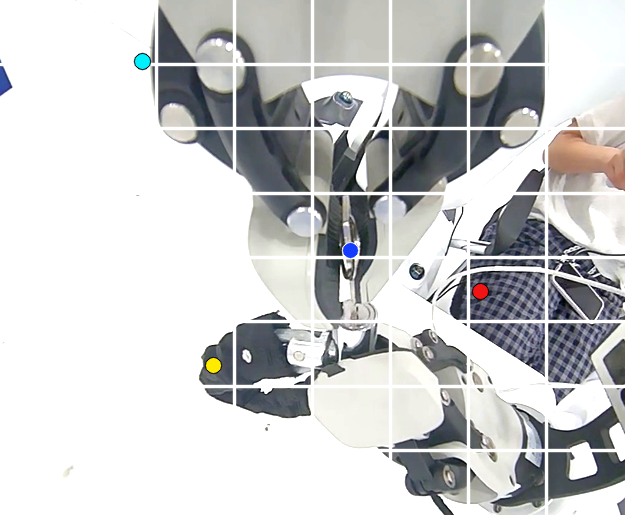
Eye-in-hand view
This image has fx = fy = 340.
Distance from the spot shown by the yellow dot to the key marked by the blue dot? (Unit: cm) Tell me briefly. Approximately 11.9 cm.
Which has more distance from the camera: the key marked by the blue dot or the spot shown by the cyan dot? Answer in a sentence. The spot shown by the cyan dot is the farther one.
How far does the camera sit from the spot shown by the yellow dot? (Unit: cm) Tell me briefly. Around 19.1 cm.
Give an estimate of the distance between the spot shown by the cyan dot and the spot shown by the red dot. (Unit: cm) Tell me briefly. Approximately 143.5 cm.
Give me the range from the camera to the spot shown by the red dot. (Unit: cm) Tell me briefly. Approximately 74.5 cm.
